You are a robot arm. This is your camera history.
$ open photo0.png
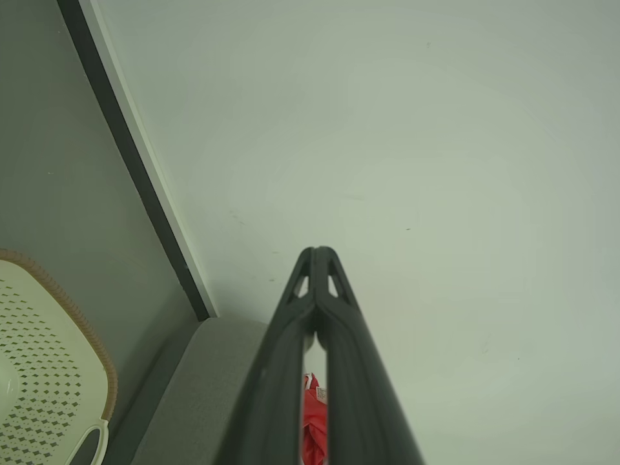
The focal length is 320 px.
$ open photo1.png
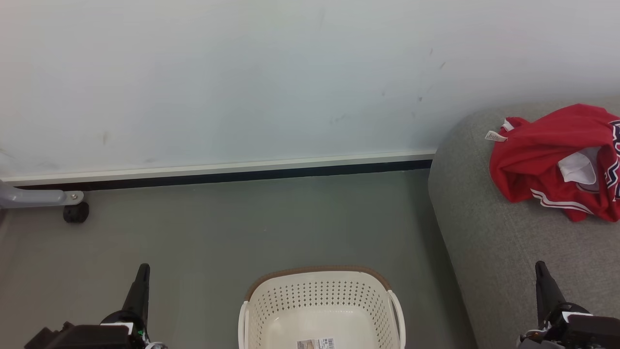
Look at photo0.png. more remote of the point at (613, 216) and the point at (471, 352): the point at (471, 352)
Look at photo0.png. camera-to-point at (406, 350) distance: 32.9 inches
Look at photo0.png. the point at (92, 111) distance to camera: 24.2 inches
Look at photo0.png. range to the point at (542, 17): 19.0 inches
